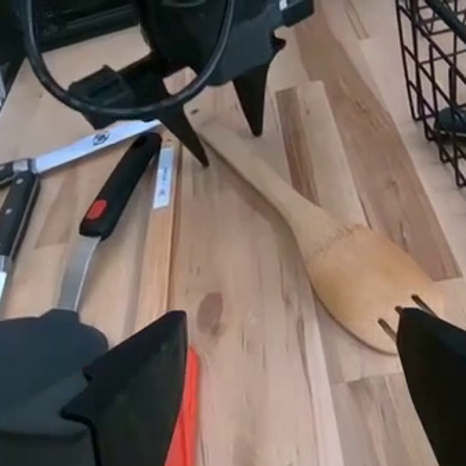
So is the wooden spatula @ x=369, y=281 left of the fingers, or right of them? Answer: right
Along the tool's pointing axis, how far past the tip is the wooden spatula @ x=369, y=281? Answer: 0.148 m
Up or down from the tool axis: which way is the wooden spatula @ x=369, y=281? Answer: down
